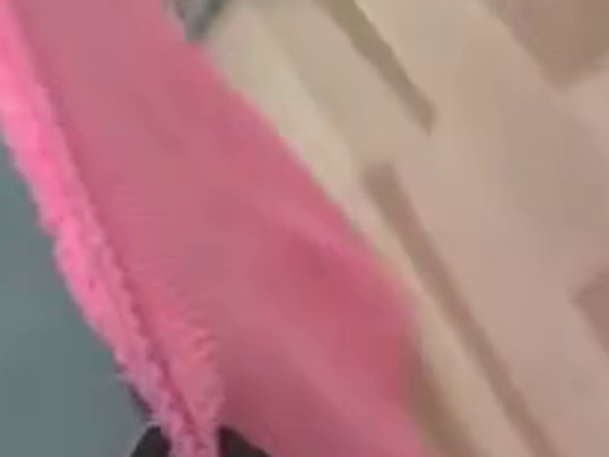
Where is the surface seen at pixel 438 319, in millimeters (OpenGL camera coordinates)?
(53, -39, -425)

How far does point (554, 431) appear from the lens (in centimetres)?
38.8

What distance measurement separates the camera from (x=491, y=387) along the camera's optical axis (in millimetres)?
405

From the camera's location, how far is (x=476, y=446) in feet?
1.308

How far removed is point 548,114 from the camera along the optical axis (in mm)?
435

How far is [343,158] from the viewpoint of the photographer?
0.474 m

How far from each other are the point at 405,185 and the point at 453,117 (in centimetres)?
3.6

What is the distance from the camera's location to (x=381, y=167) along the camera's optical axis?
464mm

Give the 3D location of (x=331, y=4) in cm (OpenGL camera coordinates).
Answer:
(1.1, 11.3, -51.0)

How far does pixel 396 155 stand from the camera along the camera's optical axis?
0.462 metres

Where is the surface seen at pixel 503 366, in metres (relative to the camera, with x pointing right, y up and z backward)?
(0.076, -0.056, -0.405)

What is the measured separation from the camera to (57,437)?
1.551 m

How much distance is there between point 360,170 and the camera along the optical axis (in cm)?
46.8
